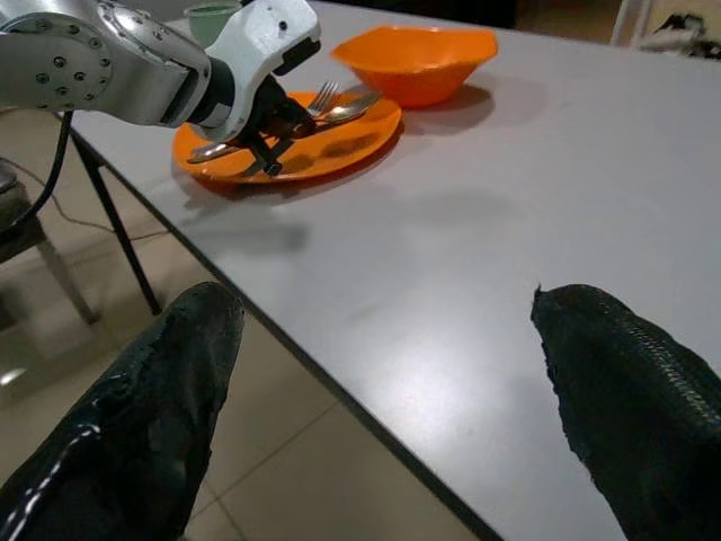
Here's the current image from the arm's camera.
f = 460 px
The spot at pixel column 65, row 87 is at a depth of 9.3 inches.
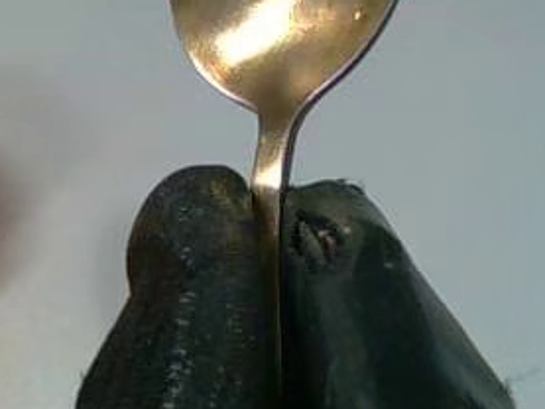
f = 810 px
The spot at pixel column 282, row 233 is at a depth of 3.5 inches.
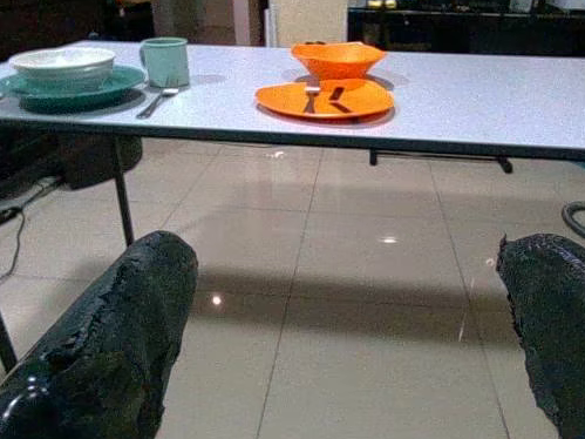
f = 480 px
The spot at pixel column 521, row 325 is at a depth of 3.9 inches.
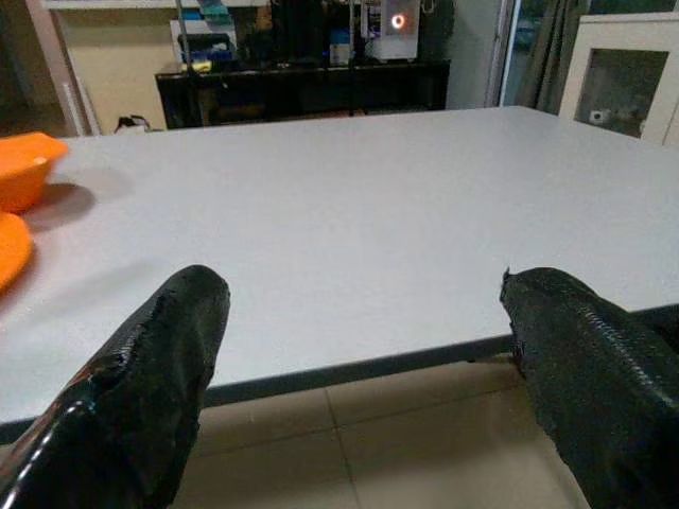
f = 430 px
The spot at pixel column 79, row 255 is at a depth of 14.5 inches.
